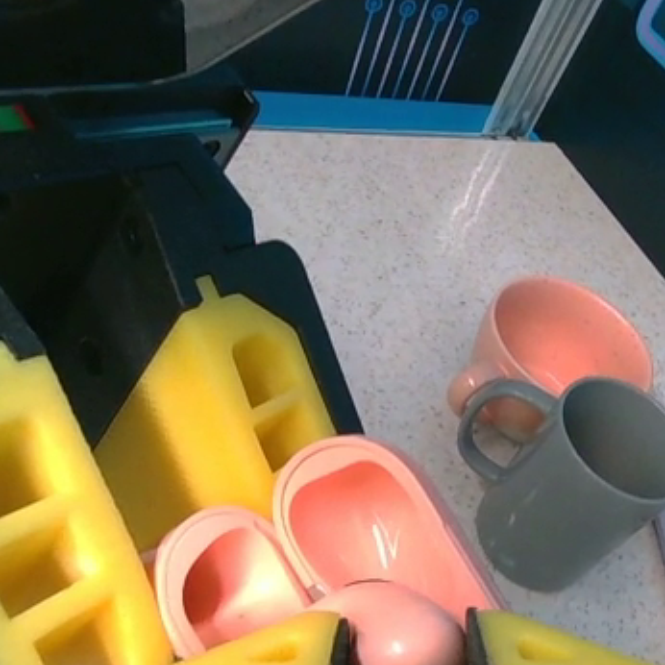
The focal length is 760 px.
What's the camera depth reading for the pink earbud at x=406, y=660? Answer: Roughly 8.3 centimeters
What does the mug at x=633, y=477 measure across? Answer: Roughly 12.7 centimeters
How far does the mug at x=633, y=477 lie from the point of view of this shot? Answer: Roughly 42.4 centimeters
